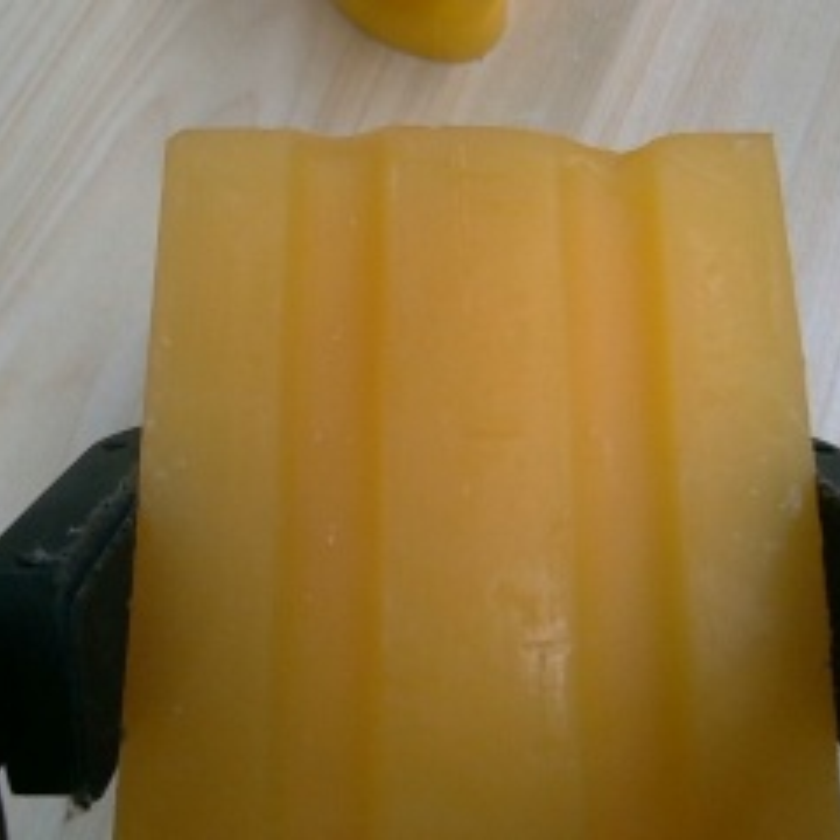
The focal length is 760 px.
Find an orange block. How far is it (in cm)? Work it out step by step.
Location: (470, 488)
Opposite edges: (145, 483), (813, 483)
Size in the image = 813 - 145 = 668 px
Actual size: about 6.7 cm
Distance = focal length * actual size / size in the image = 760 * 6.7 / 668 = 7.6 cm
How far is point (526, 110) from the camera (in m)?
0.19
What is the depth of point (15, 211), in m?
0.19
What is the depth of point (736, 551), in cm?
7.4
